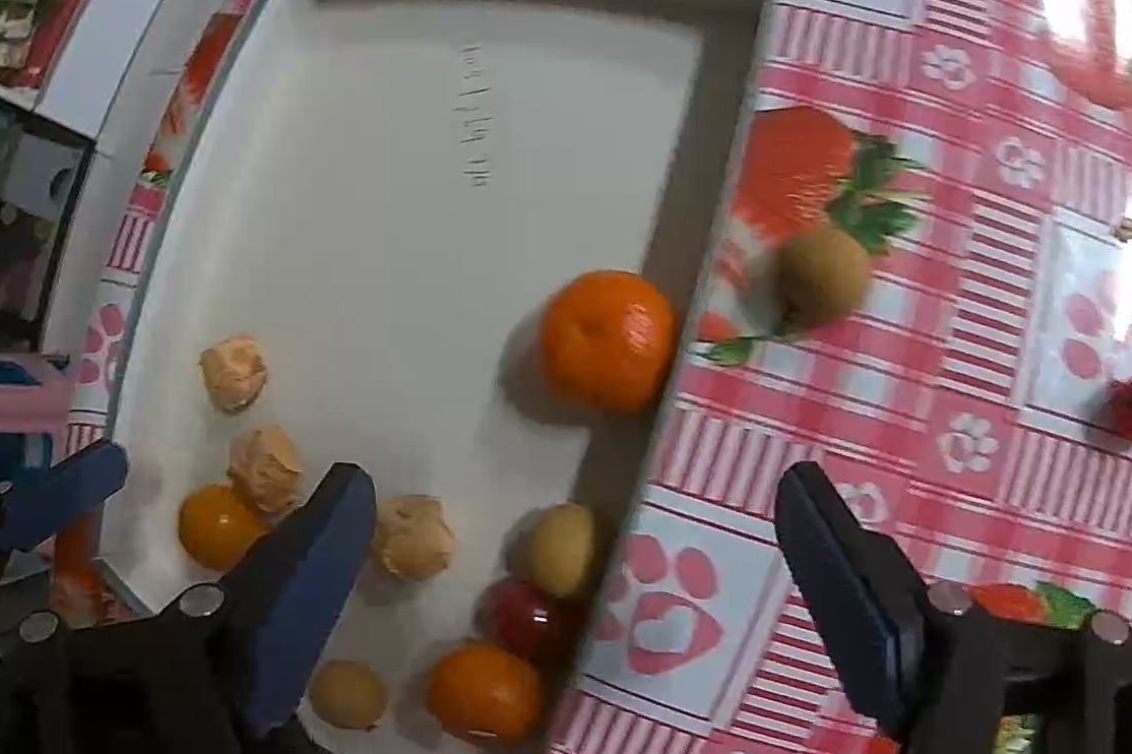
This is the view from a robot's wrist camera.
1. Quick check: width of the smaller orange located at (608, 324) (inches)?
1.4 in wide.
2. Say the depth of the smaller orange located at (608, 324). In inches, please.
Maybe 6.3 in.
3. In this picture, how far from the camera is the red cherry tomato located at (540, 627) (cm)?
16.6 cm or so.
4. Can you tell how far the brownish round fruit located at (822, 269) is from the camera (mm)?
It's about 162 mm away.
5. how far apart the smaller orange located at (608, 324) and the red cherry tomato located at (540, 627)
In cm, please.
Estimated: 9.1 cm.
